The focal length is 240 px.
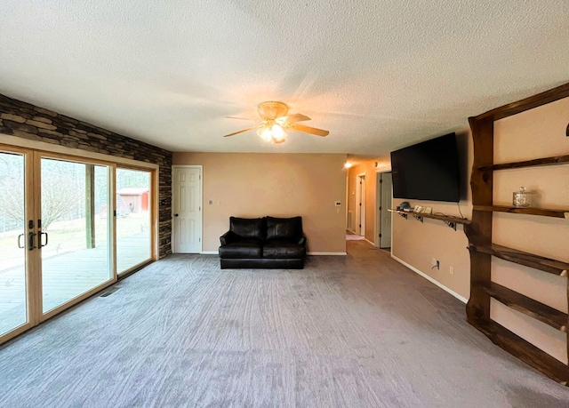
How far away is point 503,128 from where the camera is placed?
2516mm

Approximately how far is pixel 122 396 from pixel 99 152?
3022mm

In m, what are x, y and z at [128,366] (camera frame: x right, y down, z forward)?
(-1.27, 1.32, 1.97)

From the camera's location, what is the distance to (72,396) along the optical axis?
1680 mm

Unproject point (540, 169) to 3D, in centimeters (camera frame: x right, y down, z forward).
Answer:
(228, -31, 216)

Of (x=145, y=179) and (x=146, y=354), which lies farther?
(x=145, y=179)

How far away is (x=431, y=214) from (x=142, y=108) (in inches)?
159

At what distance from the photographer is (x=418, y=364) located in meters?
2.02

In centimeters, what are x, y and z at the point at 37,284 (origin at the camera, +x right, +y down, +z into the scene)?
(-261, 85, 256)

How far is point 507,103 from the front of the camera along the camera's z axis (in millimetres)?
2314

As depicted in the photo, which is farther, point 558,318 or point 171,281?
point 171,281

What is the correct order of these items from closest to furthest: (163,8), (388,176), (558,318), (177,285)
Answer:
(163,8), (558,318), (177,285), (388,176)

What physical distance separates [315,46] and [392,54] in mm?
497

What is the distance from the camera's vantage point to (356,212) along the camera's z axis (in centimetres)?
821

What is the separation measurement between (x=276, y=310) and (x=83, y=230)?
2.85 metres

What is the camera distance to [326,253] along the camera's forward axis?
547 centimetres

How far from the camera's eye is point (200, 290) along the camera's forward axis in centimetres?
351

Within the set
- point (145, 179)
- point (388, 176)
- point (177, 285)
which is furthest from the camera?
point (388, 176)

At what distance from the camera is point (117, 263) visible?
3982 millimetres

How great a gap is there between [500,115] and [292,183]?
3621 mm

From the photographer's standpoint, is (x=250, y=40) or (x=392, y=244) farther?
(x=392, y=244)

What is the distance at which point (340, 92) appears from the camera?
207 cm

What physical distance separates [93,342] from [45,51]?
2.39 m
